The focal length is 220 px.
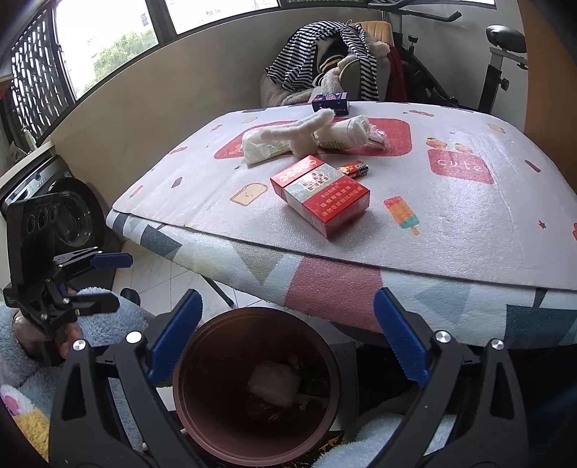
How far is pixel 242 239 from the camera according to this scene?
0.732ft

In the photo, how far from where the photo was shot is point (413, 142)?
285 mm

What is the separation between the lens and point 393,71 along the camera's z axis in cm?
68.9

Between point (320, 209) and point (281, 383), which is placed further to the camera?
point (281, 383)

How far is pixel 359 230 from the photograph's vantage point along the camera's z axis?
192 millimetres

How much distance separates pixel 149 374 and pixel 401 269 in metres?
0.168

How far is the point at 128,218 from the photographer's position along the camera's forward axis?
35.9cm

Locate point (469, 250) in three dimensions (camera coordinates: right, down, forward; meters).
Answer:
(0.152, 0.016, 0.141)

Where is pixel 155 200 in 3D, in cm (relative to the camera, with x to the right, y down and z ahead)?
(-25.1, -5.7, 36.3)

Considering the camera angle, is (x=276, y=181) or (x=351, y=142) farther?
(x=351, y=142)

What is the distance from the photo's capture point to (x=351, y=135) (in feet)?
0.836

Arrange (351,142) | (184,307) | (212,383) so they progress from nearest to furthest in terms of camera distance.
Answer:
1. (184,307)
2. (351,142)
3. (212,383)

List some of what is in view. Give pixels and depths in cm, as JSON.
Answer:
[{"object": "lighter", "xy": [355, 169], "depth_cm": 24.5}, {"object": "red cigarette pack", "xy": [321, 196], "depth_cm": 19.5}, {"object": "small blue box", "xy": [331, 103], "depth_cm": 42.6}]

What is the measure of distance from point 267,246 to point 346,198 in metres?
0.085

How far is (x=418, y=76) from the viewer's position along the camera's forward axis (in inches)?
30.27

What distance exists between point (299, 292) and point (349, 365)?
1.373 ft

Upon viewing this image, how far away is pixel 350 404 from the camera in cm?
38.2

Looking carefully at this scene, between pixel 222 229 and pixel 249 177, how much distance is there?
10.7 centimetres
